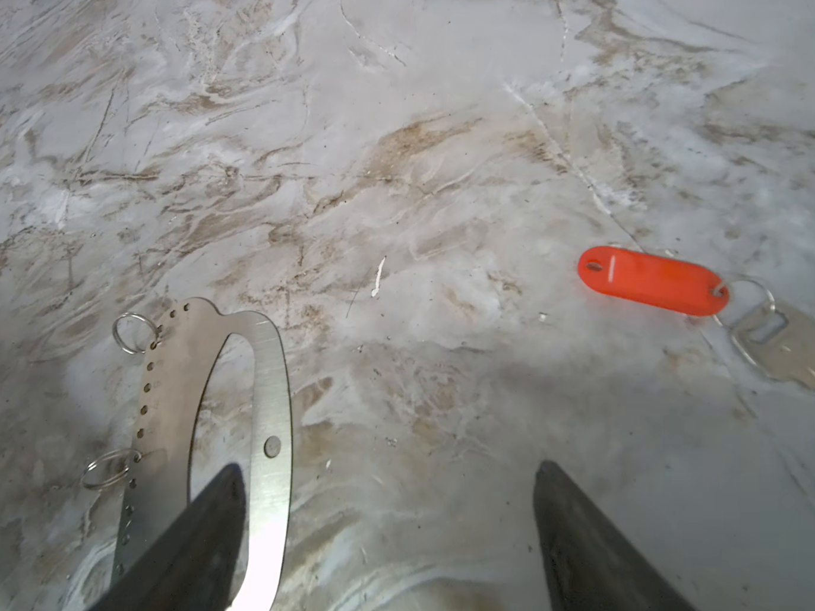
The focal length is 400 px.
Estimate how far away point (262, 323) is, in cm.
19.9
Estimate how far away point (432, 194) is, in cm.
19.9
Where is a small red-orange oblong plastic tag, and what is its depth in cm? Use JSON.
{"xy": [662, 282], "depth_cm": 14.8}
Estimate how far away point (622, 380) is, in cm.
14.4
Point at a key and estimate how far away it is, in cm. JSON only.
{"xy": [788, 354], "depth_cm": 13.2}
